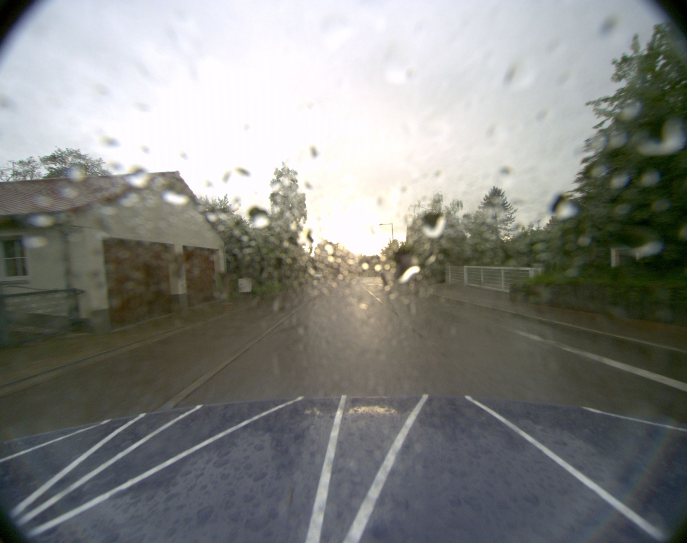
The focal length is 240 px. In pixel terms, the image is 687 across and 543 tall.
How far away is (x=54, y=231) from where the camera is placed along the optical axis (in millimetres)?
6026

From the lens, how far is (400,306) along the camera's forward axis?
11306 mm

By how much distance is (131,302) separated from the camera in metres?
8.02

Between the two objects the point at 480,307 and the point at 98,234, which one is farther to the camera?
the point at 480,307

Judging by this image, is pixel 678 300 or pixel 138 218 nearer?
pixel 678 300

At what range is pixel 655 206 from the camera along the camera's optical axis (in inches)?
200

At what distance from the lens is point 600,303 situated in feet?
21.7

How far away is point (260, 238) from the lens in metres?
17.7

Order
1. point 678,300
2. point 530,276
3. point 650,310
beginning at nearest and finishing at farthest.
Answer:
point 678,300 < point 650,310 < point 530,276

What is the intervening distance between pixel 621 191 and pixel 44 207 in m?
15.2

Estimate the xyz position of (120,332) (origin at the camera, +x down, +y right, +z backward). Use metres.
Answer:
(1.82, -7.06, -7.59)

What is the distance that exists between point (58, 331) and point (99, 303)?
3.18 ft

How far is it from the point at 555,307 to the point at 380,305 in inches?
256

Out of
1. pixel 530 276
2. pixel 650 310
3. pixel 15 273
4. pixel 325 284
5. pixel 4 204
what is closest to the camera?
pixel 650 310

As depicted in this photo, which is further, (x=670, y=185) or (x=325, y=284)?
(x=325, y=284)

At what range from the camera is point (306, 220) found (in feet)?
115

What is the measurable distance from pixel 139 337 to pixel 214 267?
6.88 m

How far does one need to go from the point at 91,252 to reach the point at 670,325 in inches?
541

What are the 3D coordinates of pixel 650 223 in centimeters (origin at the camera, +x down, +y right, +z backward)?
(-121, 725, -572)

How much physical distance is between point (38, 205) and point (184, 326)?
16.3 feet

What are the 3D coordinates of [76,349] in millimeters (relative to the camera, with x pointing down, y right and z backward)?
(1697, -6075, -5461)

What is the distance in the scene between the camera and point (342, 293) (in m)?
18.3

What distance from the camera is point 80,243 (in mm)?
6054
